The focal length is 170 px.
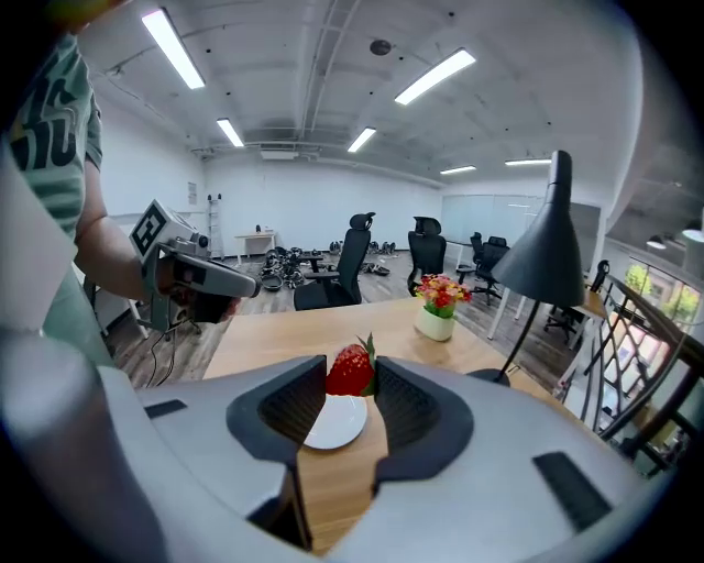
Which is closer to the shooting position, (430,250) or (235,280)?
(235,280)

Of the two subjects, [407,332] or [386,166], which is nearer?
[407,332]

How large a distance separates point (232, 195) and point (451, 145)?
263.06 inches

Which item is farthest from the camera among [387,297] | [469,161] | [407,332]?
[469,161]

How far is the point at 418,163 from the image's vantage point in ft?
15.886

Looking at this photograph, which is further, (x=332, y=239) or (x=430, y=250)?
(x=332, y=239)

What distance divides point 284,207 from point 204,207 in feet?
8.061

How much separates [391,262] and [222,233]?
199.04 inches

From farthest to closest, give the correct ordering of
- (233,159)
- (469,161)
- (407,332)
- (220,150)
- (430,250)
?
(469,161), (233,159), (220,150), (430,250), (407,332)

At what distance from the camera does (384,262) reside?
14.927 ft

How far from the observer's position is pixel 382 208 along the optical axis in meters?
5.455

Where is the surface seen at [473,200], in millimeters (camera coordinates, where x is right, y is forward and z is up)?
(4020, 4537, 2590)

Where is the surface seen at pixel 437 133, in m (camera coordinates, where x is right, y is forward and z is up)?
(2.274, 3.350, 3.909)

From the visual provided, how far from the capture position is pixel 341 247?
5.287 m

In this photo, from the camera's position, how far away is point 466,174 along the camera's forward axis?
4.542m

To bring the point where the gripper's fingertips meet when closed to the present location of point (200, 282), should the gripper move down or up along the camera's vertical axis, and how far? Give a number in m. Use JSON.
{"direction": "up", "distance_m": 0.049}

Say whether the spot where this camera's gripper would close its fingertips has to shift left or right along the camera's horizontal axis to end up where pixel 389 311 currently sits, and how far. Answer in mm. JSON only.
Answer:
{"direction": "right", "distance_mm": 151}

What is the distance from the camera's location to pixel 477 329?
1687 millimetres

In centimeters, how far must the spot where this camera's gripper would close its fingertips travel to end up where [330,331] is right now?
42.5

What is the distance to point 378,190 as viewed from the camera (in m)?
5.238

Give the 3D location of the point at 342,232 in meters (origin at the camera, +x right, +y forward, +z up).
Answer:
(-0.335, 5.303, 1.492)

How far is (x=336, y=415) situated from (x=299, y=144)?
5259 mm

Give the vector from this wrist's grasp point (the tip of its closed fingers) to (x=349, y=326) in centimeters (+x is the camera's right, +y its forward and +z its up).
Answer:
(-0.5, 43.3, -10.6)

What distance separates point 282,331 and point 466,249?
517.8cm

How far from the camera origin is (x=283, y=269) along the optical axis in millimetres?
3407

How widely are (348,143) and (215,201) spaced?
422.6 centimetres

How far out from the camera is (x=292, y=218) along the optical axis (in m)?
4.684
